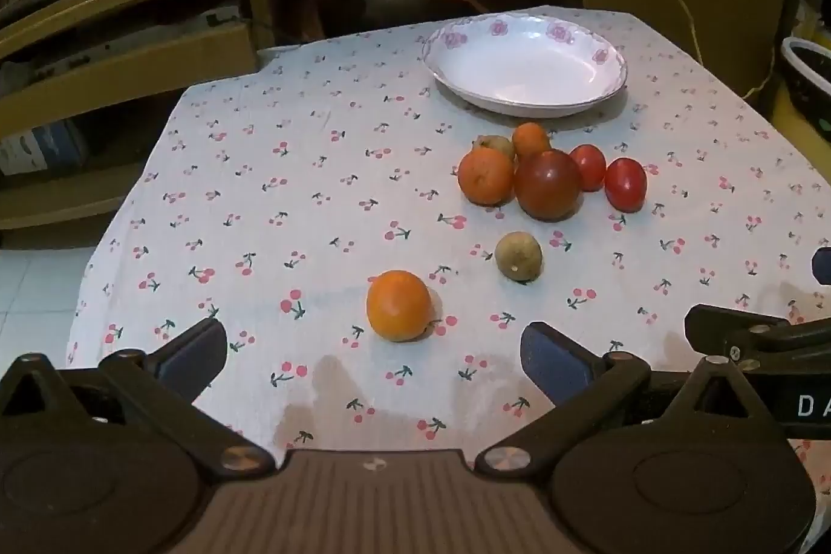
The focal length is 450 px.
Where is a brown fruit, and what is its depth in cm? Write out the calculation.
Location: (546, 178)
Endpoints: (538, 153), (558, 219)
Size in the image = √((558 − 538)² + (219 − 153)²) = 69 px
Actual size ≈ 4.2 cm
Distance = focal length × actual size ÷ size in the image = 450 × 4.2 ÷ 69 = 27.4 cm
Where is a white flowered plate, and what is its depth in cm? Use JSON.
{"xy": [509, 63], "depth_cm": 40.0}
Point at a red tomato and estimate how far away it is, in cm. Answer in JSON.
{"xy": [623, 175], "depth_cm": 25.6}
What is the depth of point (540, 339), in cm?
12.0
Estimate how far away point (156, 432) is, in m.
0.066
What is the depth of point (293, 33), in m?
0.518
